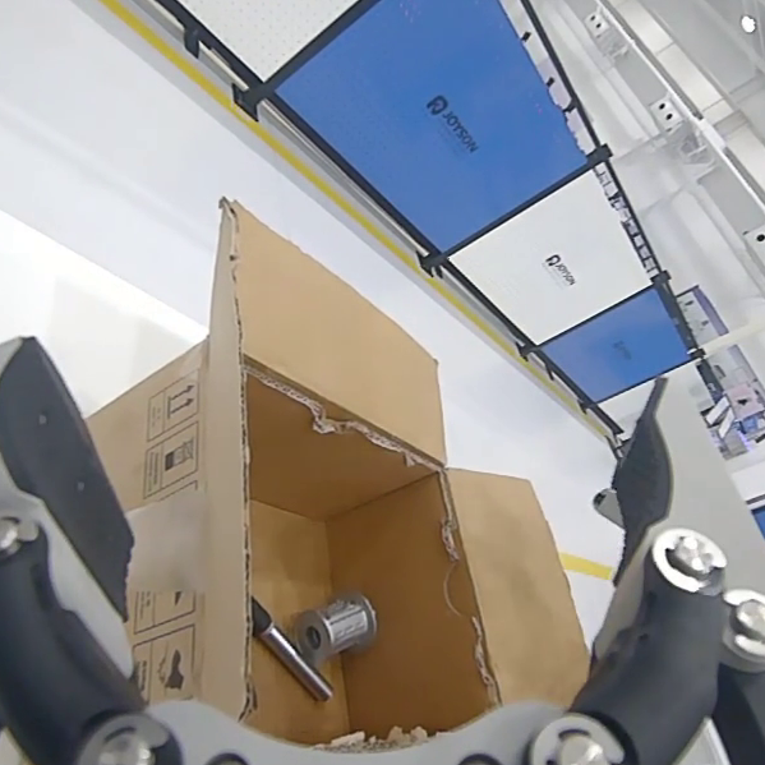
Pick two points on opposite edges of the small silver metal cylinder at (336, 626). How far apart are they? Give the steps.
Real size ~ 7.6 cm
Opposite edges: (295, 642), (374, 613)
Size in the image = sqrt((374 - 295)**2 + (642 - 613)**2) = 84 px
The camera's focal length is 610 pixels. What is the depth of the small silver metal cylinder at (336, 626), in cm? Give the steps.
Depth = focal length * real size / size in the image = 610 * 7.6 / 84 = 55.2 cm
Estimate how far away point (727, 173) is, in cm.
621.9
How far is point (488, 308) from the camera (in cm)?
377.6
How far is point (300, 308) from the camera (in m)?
0.484
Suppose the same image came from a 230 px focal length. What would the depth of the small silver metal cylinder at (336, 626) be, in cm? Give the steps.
Depth = focal length * real size / size in the image = 230 * 7.6 / 84 = 20.8 cm
